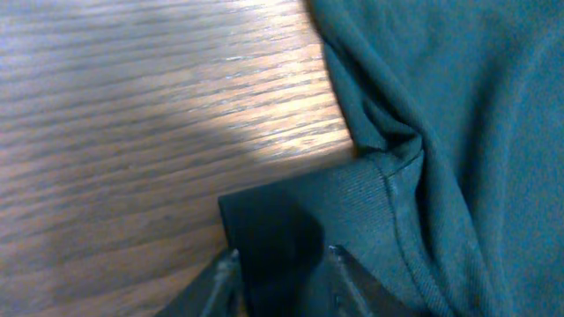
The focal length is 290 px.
How far are the tips of the gripper jaws from the dark fabric seen at column 441, row 210 in centimeters? A rough figure will do.
That's about 7 centimetres.
